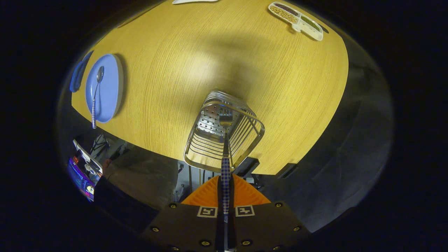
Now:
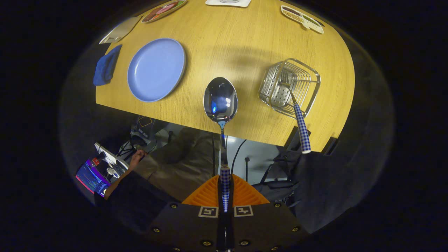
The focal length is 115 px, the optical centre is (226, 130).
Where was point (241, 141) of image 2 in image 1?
hidden
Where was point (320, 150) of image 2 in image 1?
[273, 174]
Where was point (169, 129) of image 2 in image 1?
hidden
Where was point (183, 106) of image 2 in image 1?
[129, 126]
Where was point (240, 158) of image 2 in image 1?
hidden
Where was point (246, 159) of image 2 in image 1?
hidden
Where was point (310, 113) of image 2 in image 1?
[262, 143]
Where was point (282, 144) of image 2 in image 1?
hidden
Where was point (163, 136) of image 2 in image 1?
hidden
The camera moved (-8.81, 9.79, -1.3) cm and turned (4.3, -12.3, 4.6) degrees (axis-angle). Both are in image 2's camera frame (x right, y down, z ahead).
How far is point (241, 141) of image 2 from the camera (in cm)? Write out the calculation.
Same point in image 1: hidden, so can't triangulate
Depth ≈ 126.6 cm
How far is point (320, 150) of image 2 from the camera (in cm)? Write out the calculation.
Same point in image 1: (273, 174)
Lens distortion: too large to triangulate
Depth ≈ 30.3 cm
